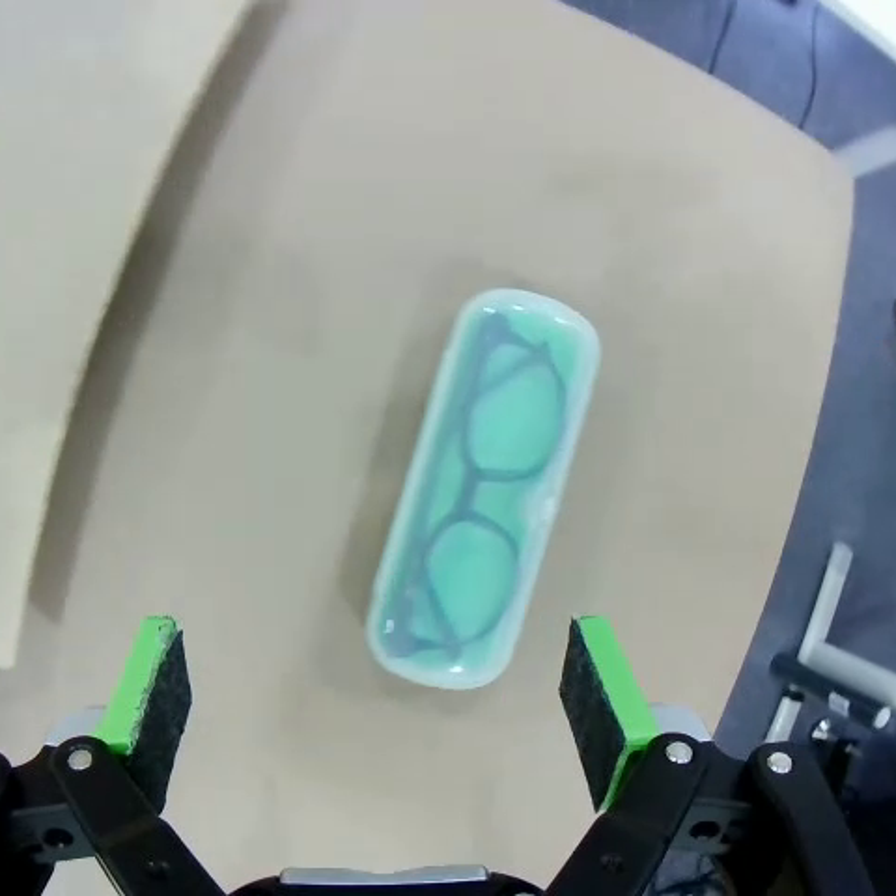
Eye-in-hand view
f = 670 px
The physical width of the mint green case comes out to 6 cm.
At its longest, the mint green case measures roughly 16 cm.
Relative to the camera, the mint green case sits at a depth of 26 cm.
